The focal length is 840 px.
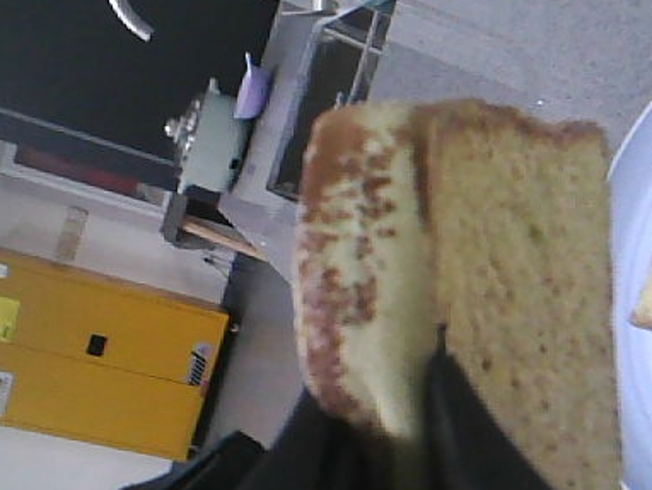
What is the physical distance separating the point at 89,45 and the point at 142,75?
14.4cm

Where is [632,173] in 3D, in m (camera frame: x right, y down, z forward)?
(0.161, -0.038, 0.434)

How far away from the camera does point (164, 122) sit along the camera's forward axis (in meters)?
2.17

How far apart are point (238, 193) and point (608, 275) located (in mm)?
1793

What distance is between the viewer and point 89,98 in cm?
213.2

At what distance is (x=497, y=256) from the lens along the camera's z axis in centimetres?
12.5

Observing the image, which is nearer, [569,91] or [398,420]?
[398,420]

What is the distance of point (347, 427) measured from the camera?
9.7cm

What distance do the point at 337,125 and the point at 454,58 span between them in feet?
2.42

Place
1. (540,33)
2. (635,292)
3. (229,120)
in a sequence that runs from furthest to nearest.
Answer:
1. (229,120)
2. (540,33)
3. (635,292)

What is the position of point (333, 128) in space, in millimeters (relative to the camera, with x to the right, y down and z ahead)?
(1, -15, 110)

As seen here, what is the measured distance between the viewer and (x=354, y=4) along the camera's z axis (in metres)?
1.33

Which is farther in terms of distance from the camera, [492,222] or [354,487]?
[492,222]

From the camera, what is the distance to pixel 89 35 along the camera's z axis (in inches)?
82.57

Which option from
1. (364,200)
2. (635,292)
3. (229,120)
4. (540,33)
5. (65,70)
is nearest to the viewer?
(364,200)

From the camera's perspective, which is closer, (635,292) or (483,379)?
(483,379)

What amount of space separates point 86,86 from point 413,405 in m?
2.15

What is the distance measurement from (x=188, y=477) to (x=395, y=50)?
0.73m

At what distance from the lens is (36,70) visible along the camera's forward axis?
2.10 meters

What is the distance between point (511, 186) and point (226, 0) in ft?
6.90

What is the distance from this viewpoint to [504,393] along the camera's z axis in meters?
0.13

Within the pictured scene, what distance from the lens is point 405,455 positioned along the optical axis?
9.8cm

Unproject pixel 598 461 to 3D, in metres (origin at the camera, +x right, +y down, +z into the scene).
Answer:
(0.045, 0.035, 0.138)
